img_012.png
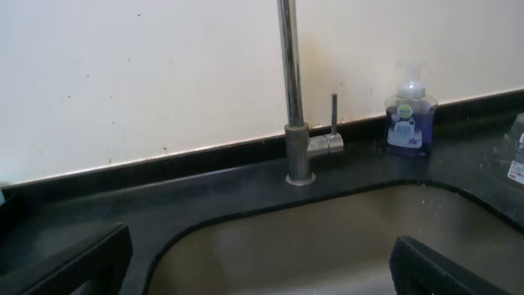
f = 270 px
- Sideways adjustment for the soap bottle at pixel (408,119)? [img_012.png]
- 0.247 metres right, roughly.
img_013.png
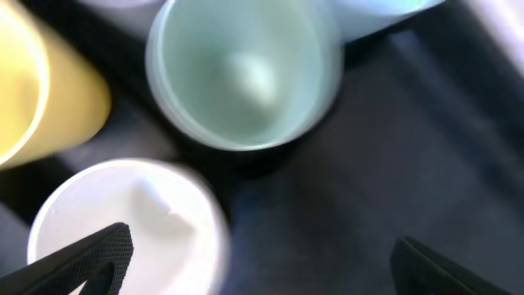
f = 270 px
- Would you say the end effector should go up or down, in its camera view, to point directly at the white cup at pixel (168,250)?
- Down, in its own frame.
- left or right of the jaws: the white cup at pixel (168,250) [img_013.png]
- Should be left.
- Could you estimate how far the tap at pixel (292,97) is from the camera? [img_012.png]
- Approximately 0.397 metres.
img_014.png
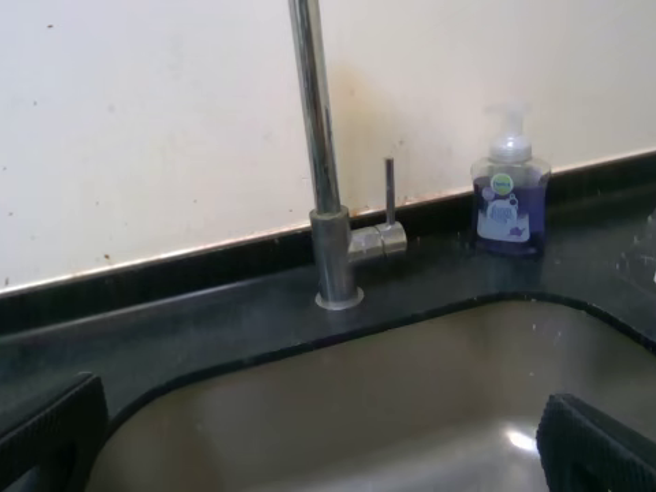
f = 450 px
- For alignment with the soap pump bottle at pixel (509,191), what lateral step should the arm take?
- 0.193 metres right or so.
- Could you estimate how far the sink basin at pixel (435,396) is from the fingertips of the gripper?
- Looks like 0.380 metres.
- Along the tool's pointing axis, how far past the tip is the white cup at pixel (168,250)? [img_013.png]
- About 0.060 metres.
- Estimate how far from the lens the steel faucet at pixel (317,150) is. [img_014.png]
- Roughly 0.397 metres from the viewpoint.
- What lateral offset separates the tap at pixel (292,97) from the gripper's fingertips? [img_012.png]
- 0.041 metres right, more or less.
